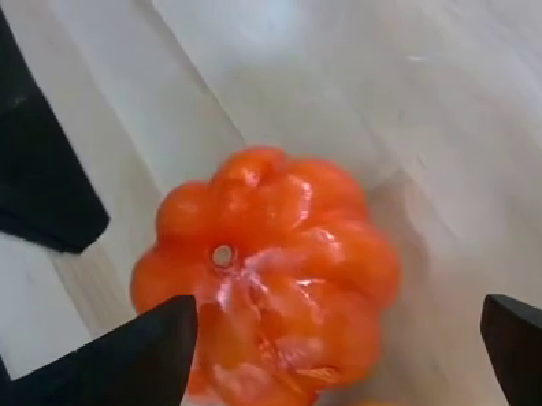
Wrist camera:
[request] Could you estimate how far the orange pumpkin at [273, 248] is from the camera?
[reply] 11.4cm
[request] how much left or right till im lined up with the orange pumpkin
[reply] Left by 2.0cm
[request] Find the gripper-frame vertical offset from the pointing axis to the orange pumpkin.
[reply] Up by 1.5cm
